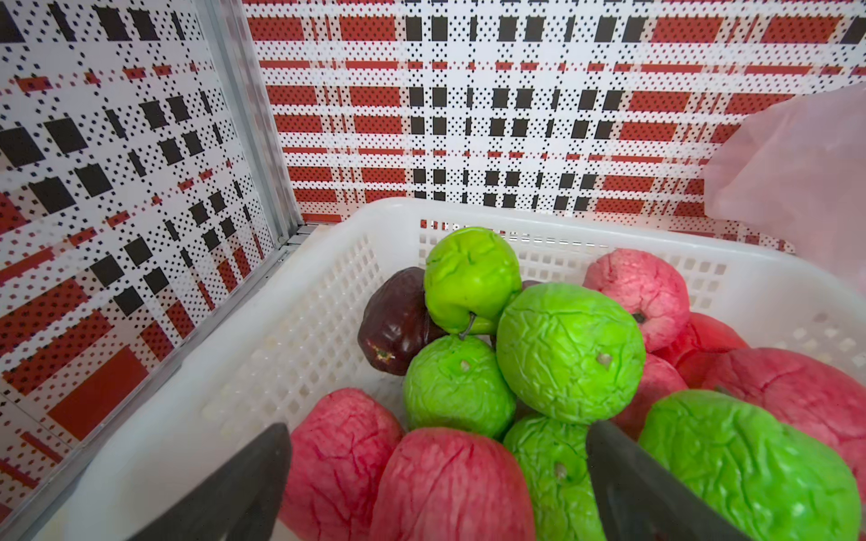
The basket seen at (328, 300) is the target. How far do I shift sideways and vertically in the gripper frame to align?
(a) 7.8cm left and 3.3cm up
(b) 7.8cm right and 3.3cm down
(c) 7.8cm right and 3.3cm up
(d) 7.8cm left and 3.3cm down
d
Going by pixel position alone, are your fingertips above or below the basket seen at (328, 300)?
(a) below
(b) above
a
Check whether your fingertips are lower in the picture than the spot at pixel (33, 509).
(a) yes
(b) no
b
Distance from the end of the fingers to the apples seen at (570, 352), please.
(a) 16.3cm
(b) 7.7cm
b
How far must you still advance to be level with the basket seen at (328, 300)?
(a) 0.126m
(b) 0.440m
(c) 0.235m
a
